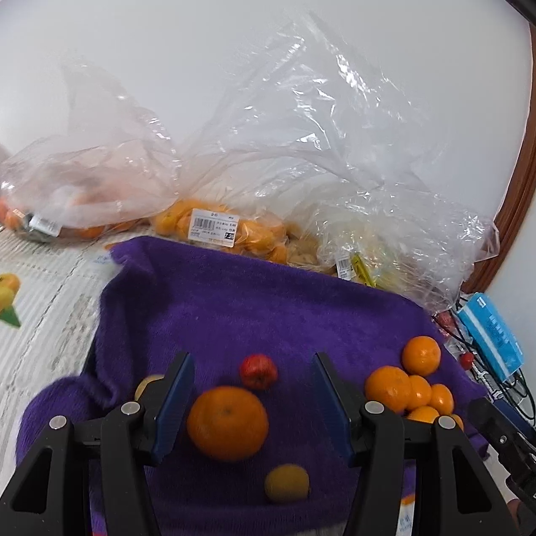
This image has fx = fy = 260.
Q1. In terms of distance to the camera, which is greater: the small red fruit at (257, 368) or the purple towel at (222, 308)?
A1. purple towel

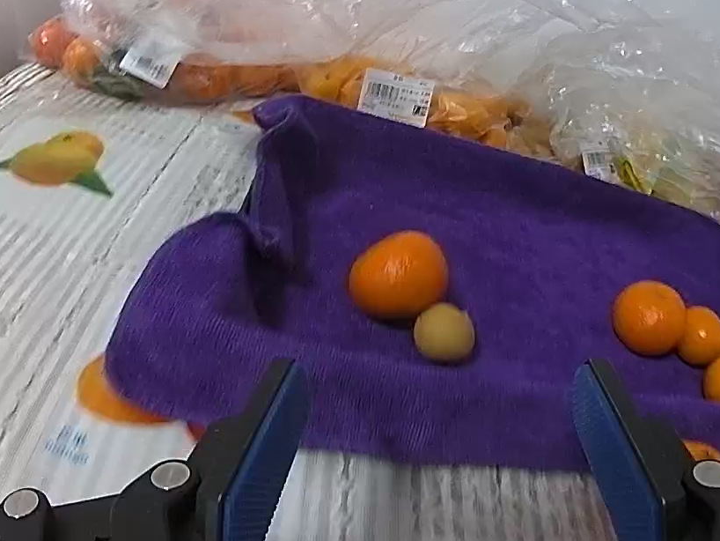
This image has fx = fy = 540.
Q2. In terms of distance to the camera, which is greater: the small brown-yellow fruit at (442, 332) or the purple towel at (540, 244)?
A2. purple towel

